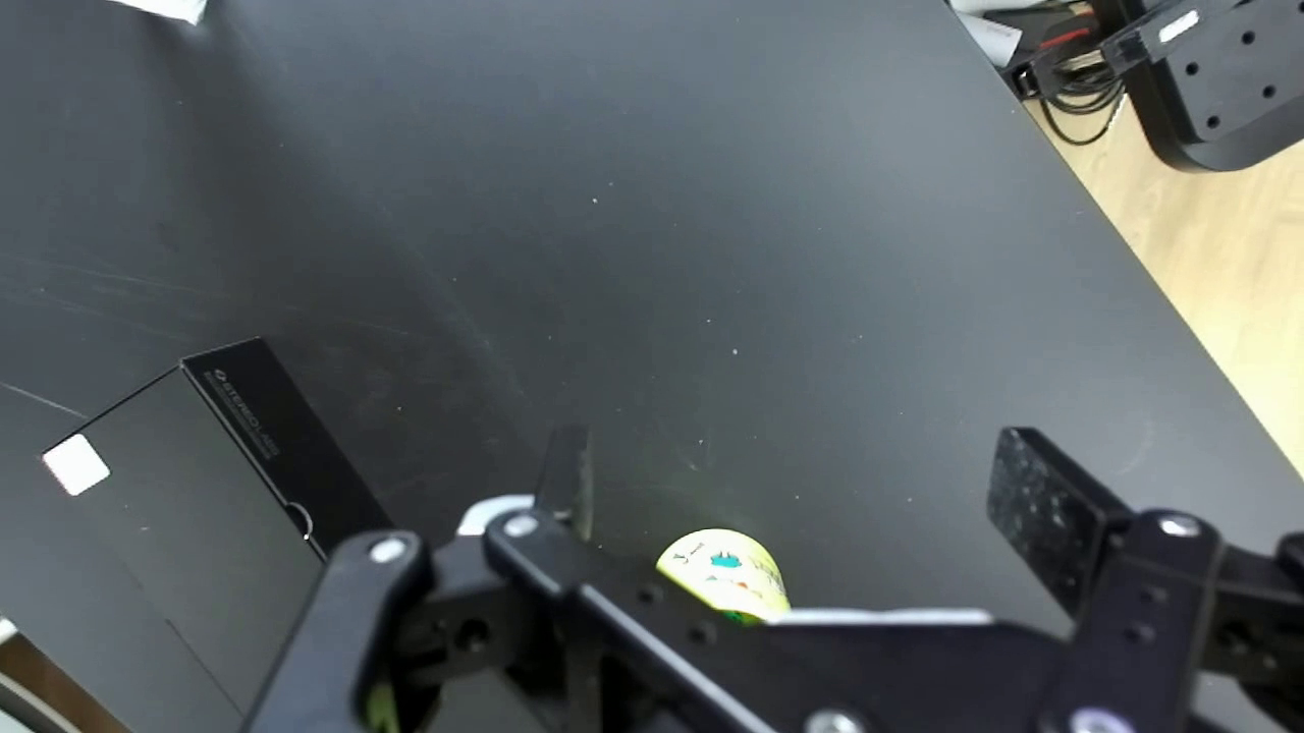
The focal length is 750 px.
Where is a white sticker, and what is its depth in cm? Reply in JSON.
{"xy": [76, 465], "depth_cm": 39.2}
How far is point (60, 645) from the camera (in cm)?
50.3
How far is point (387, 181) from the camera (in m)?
0.437
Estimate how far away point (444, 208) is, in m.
0.439
